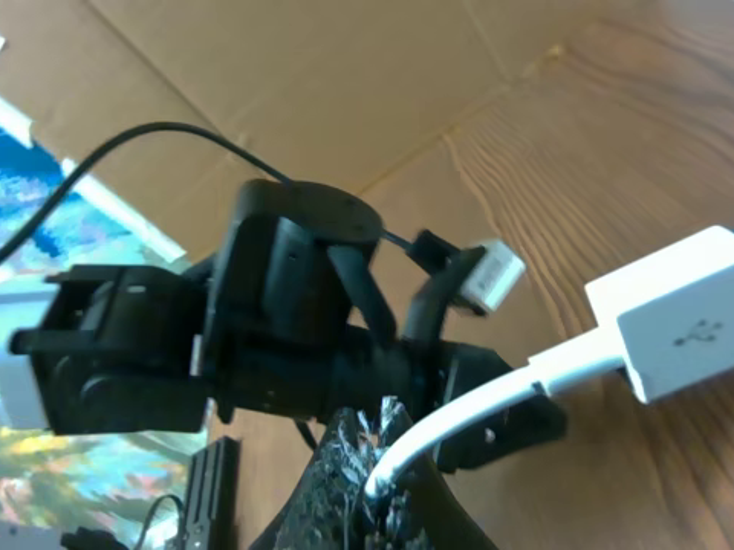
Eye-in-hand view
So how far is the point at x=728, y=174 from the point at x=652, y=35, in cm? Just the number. 28.4
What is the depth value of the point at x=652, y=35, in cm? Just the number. 60.5
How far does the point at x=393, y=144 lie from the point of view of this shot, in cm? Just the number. 78.9
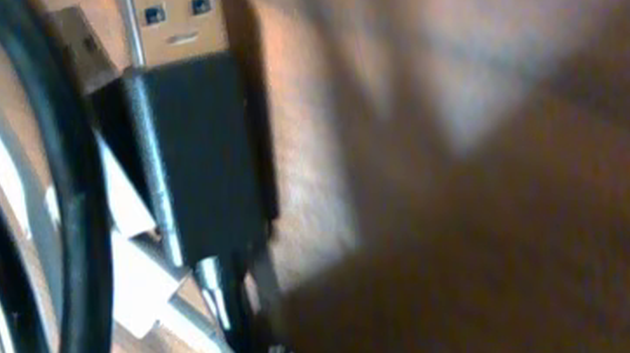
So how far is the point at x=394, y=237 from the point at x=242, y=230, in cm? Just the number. 2.1
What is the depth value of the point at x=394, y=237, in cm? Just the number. 7.0
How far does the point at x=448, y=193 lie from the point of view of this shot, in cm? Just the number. 6.4
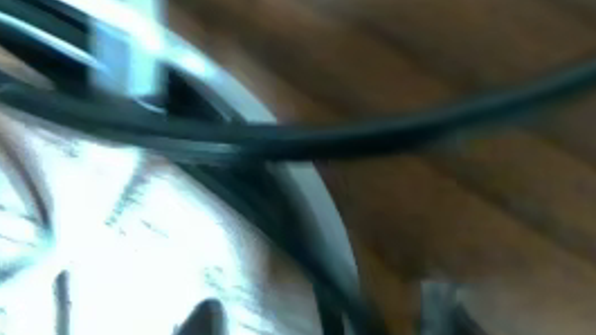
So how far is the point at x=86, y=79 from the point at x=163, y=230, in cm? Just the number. 2.6
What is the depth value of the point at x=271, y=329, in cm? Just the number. 11.5
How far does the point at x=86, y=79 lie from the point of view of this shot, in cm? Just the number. 10.2
